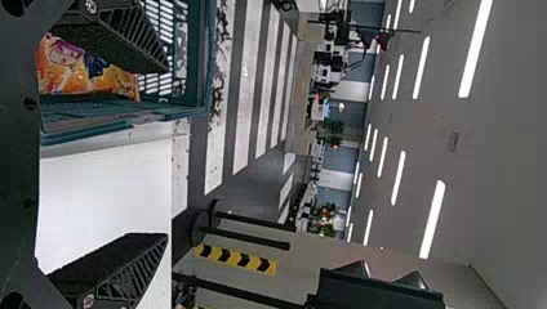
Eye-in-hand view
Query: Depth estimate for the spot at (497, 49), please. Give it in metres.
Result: It's about 3.01 m away.
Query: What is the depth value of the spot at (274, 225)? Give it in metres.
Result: Estimated at 2.85 m.
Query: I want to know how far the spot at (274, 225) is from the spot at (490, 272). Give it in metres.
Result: roughly 2.02 m
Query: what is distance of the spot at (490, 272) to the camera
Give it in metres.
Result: That's 2.51 m.
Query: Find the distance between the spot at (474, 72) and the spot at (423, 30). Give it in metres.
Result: Approximately 3.11 m.
